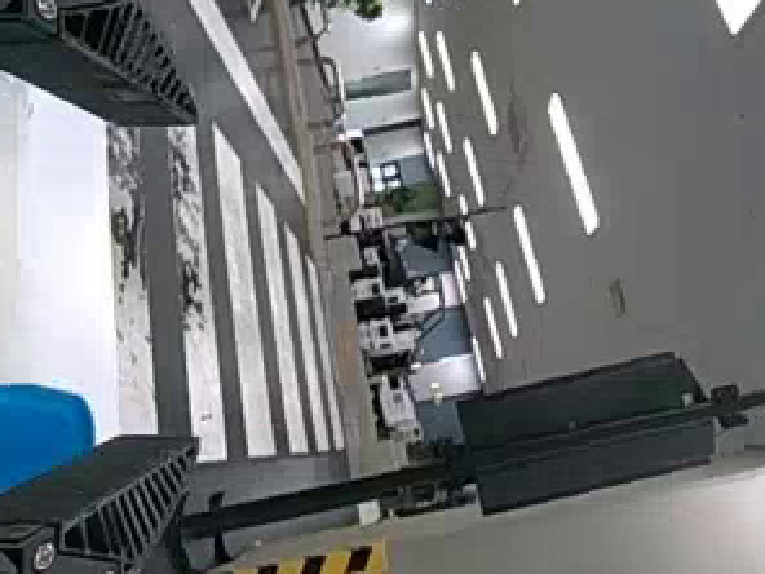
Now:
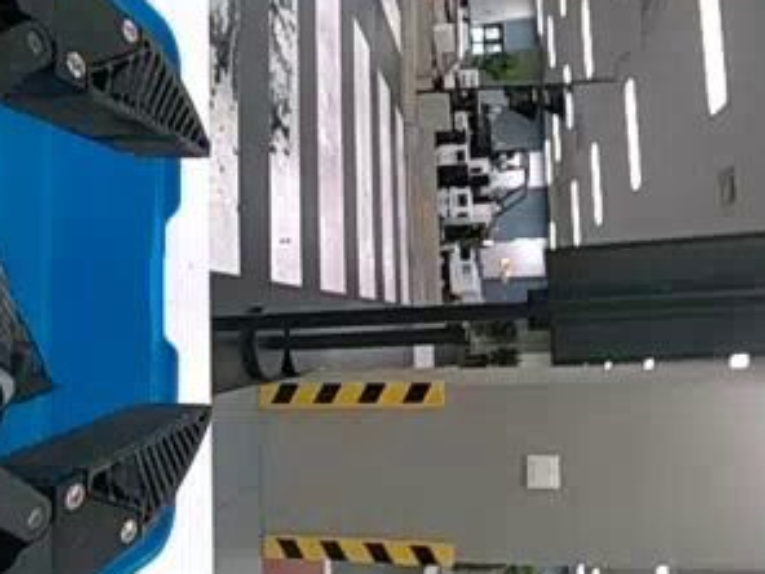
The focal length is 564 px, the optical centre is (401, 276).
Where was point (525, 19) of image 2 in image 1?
[418, 156]
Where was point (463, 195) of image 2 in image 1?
[383, 326]
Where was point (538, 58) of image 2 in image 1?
[435, 188]
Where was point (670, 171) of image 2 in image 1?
[567, 284]
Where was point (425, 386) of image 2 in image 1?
[366, 551]
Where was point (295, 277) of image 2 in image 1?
[221, 452]
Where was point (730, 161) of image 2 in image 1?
[615, 275]
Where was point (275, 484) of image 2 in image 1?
out of view
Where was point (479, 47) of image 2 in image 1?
[379, 185]
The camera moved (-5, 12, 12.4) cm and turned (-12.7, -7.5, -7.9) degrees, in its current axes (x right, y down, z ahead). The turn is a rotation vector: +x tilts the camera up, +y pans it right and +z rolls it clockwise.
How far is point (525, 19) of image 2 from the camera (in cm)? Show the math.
Same point in image 1: (418, 156)
Lens distortion: small
With the camera's turn undone = (418, 156) rotated by (12.7, 7.5, 7.9) degrees = (524, 23)
Disparity in y = 23 - 19 = 4 px, too small to triangulate
Depth ≈ 762.2 cm
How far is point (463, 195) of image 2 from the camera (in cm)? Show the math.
Same point in image 1: (383, 326)
Lens distortion: small
With the camera's turn undone = (383, 326) rotated by (12.7, 7.5, 7.9) degrees = (459, 203)
Disparity in y = 203 - 195 = 8 px, too small to triangulate
Depth ≈ 852.1 cm
